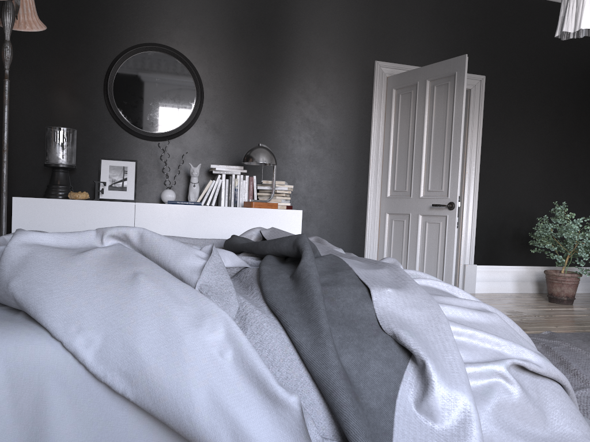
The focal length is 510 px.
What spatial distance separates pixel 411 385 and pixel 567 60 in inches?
248

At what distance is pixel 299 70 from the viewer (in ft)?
17.4

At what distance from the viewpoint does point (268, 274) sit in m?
1.55

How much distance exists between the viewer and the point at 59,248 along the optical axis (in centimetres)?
148

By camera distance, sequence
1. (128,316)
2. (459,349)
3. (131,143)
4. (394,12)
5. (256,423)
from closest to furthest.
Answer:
(256,423) → (128,316) → (459,349) → (131,143) → (394,12)

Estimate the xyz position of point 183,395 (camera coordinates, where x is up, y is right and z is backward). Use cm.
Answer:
(-38, -26, -118)

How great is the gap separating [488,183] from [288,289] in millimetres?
5145

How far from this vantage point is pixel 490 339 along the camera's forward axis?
145cm

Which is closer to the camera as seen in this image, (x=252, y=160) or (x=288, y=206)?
(x=252, y=160)

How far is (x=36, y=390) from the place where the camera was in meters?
1.20

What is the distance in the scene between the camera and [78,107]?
4.73 m

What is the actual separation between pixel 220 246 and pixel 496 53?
187 inches

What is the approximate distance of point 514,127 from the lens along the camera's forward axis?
6.07m

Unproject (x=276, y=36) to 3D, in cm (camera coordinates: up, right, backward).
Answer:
(199, -19, -521)

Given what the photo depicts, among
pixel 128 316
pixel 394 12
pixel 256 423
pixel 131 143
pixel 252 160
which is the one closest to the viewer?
pixel 256 423

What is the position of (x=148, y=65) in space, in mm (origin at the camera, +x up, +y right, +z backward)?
(1576, -1392, -4849)

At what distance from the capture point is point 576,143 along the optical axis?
20.8ft

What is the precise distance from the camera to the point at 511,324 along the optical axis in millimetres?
1708

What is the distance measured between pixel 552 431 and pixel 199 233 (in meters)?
3.47

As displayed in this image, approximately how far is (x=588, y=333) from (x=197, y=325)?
153 inches

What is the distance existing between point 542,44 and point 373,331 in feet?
19.8

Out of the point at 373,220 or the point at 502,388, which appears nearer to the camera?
the point at 502,388

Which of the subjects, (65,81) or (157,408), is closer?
(157,408)
